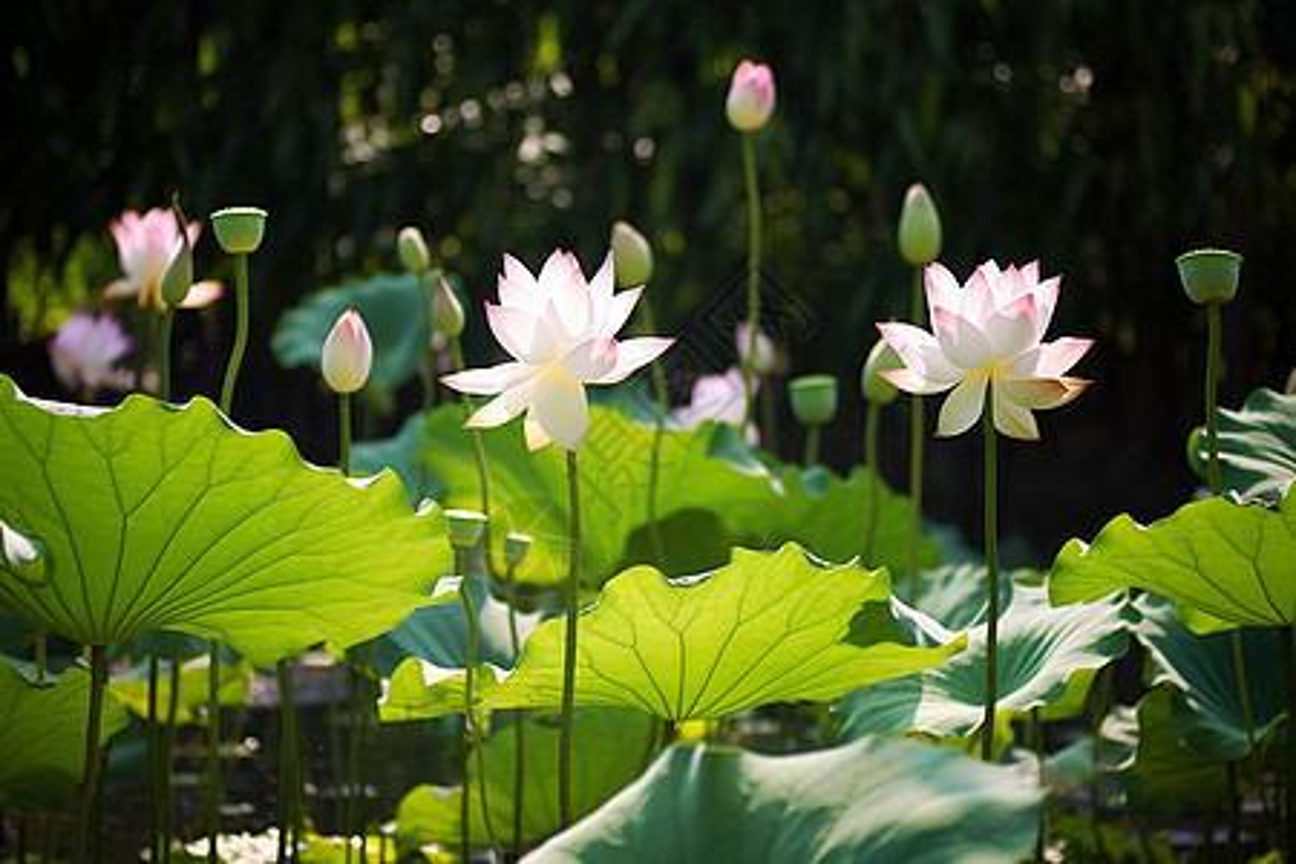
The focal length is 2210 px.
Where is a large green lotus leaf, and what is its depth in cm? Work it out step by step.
Pixel: (698, 643)
Edge pixels: (387, 695), (963, 643)
Size in the image = sqrt((963 - 387)^2 + (695 - 643)^2) = 578 px
Physical size ≈ 50.6 cm
Depth = focal length * physical size / size in the image = 2210 * 50.6 / 578 = 193.5 cm
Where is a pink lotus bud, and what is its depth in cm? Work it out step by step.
Pixel: (347, 352)
Edge pixels: (344, 393), (352, 309)
Size in the image = sqrt((352 - 344)^2 + (393 - 309)^2) = 84 px
Physical size ≈ 7.9 cm
Depth = focal length * physical size / size in the image = 2210 * 7.9 / 84 = 207.8 cm
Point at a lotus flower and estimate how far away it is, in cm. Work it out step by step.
Pixel: (554, 349)
Edge pixels: (499, 424), (612, 257)
Size in the image = sqrt((612 - 499)^2 + (424 - 257)^2) = 202 px
Physical size ≈ 17.1 cm
Depth = focal length * physical size / size in the image = 2210 * 17.1 / 202 = 187.1 cm
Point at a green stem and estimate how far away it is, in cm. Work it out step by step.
Pixel: (571, 640)
Edge pixels: (563, 825), (574, 453)
Size in the image = sqrt((574 - 563)^2 + (825 - 453)^2) = 372 px
Physical size ≈ 31.5 cm
Depth = focal length * physical size / size in the image = 2210 * 31.5 / 372 = 187.1 cm
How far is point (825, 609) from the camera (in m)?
1.924
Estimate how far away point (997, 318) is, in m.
1.899
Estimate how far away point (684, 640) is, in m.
1.917
